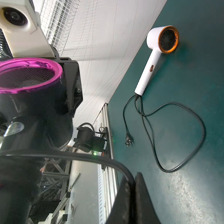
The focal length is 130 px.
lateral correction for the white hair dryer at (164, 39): Right.
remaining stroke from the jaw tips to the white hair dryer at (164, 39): 41.8 cm.
